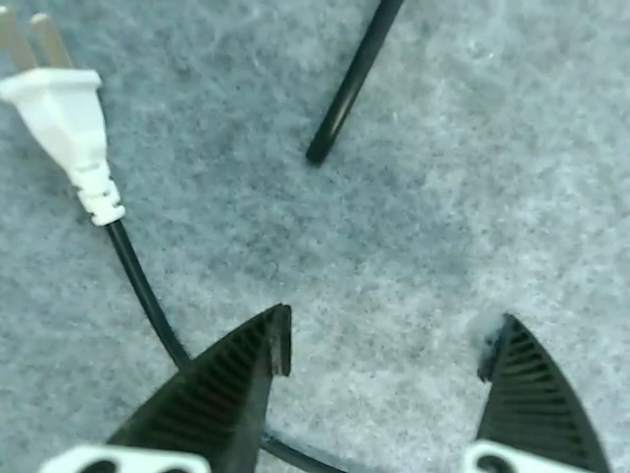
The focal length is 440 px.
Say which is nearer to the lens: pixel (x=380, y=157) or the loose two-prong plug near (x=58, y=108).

the loose two-prong plug near (x=58, y=108)

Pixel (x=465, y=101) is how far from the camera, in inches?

4.8 inches

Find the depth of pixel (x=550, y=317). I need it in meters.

0.134 meters

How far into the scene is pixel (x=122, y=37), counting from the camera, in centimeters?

11.8 centimeters

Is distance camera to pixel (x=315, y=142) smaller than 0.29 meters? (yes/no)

yes

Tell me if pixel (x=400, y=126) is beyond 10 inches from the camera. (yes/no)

no

